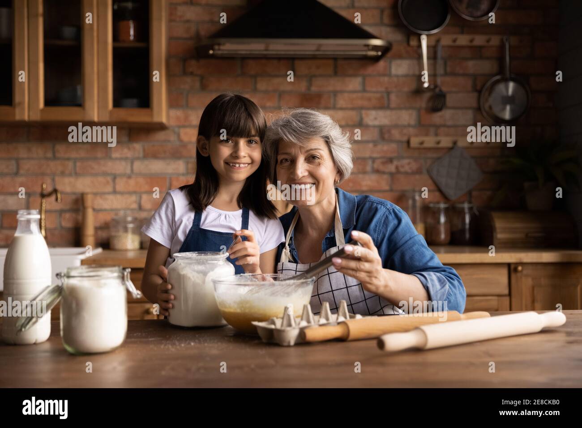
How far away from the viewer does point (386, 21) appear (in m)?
3.05

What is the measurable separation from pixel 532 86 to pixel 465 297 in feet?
7.39

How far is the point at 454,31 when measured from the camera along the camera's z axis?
3088 millimetres

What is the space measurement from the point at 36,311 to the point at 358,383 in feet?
1.85

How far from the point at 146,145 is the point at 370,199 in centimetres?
186

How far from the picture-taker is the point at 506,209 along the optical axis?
123 inches

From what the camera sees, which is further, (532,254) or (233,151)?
(532,254)

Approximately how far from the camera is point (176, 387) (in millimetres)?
753

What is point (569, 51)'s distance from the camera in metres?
2.96

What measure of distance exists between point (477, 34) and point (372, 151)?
0.90m

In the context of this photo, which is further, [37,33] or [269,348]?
[37,33]

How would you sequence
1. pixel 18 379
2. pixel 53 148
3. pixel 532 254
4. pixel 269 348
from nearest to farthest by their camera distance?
pixel 18 379 < pixel 269 348 < pixel 532 254 < pixel 53 148

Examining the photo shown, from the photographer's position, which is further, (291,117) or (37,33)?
(37,33)

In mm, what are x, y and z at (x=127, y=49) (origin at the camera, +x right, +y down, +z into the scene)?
(-844, -846, 2787)

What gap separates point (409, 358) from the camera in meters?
0.89

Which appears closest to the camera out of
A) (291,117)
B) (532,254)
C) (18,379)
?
(18,379)

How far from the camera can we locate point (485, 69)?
3.11 meters

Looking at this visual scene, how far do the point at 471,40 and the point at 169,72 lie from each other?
171 cm

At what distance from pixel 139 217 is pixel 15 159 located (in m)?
0.76

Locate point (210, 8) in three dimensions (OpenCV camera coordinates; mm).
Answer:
(-446, -1139, 2998)

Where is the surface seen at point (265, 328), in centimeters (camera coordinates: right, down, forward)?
(-5, 21, 98)

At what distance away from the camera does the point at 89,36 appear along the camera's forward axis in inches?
107

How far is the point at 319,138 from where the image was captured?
148 centimetres
